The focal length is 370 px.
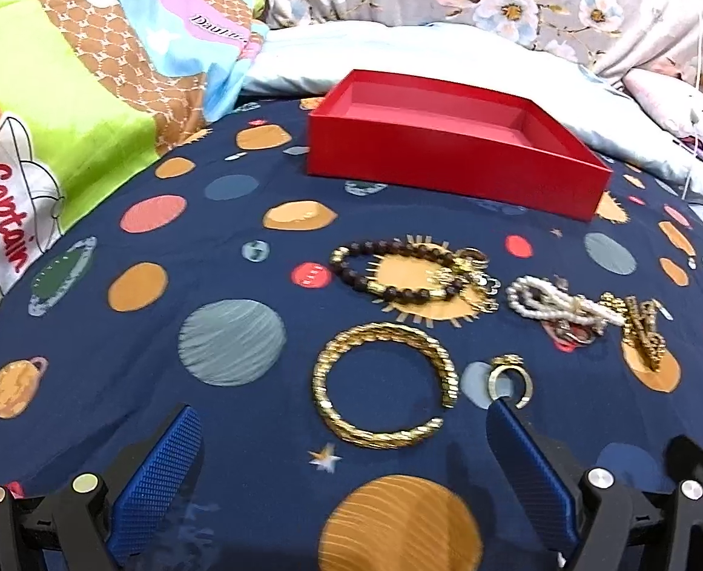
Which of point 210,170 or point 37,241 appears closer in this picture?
point 37,241

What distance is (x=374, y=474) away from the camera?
0.397 ft

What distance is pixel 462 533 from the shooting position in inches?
4.10

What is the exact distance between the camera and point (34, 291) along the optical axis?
170mm

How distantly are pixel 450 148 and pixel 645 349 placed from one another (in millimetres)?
187

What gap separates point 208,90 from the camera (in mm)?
396

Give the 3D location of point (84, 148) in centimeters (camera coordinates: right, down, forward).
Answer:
(-21.1, -11.1, 22.6)

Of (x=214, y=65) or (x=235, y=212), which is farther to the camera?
(x=214, y=65)

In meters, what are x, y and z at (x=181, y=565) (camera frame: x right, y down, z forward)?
(-0.055, 0.092, 0.087)

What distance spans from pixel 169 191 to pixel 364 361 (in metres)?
0.207

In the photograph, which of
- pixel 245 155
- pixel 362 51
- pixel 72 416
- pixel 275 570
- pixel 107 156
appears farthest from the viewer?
pixel 362 51

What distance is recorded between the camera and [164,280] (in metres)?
0.184

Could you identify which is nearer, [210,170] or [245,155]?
[210,170]

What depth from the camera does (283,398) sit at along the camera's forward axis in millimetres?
141

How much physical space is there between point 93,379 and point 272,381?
8.5 cm

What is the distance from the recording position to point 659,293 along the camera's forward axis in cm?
20.9

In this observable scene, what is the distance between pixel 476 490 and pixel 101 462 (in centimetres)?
14.4

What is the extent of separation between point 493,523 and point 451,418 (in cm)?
4.7

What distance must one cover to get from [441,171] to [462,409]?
0.595 feet

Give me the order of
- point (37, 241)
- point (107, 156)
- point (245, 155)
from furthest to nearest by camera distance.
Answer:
1. point (245, 155)
2. point (107, 156)
3. point (37, 241)

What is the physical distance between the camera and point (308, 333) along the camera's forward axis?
16.7 cm

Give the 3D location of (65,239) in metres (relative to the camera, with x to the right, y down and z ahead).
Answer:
(-0.207, -0.035, 0.211)

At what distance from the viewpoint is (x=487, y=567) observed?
0.094 m
